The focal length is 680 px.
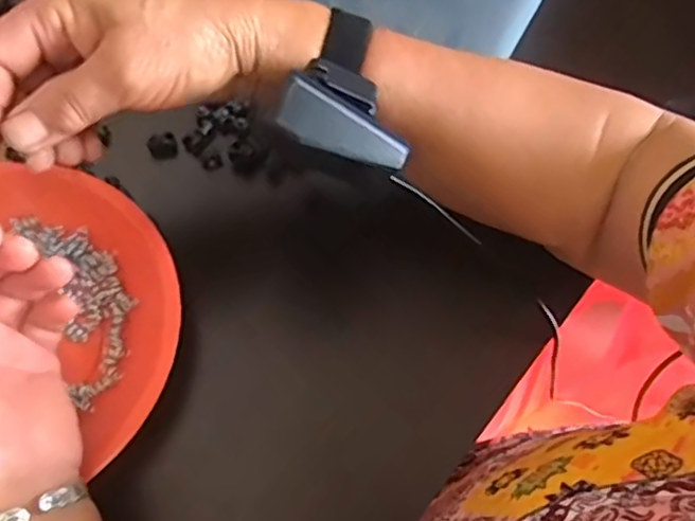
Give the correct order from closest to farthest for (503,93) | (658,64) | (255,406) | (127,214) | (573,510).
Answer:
1. (573,510)
2. (503,93)
3. (127,214)
4. (255,406)
5. (658,64)

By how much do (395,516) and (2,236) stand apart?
0.349 m

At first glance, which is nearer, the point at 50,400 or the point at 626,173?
the point at 50,400

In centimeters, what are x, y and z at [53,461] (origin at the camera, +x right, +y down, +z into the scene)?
(-11.6, 7.9, 26.8)

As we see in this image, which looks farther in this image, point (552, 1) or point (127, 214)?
point (552, 1)

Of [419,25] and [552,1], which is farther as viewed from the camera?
[552,1]

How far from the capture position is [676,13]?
0.544 metres

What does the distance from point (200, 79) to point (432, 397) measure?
1.005 feet

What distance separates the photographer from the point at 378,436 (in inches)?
20.33

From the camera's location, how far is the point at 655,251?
0.937 ft

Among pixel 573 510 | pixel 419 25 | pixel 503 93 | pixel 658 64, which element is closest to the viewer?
pixel 573 510

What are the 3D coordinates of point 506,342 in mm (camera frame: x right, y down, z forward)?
(115, 59, 488)

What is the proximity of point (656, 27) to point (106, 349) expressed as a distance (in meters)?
0.492

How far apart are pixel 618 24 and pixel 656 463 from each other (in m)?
0.445

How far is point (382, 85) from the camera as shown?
0.319 m

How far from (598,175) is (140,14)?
0.222 m

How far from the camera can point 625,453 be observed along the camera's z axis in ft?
0.831

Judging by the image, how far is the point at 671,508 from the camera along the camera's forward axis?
0.705 ft

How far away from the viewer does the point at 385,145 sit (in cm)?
31.0

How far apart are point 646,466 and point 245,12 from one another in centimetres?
24.4

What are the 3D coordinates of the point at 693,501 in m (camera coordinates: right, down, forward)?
(0.111, 0.077, 0.216)

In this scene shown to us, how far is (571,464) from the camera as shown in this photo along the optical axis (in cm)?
26.4

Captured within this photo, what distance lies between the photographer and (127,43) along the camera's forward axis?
279 millimetres
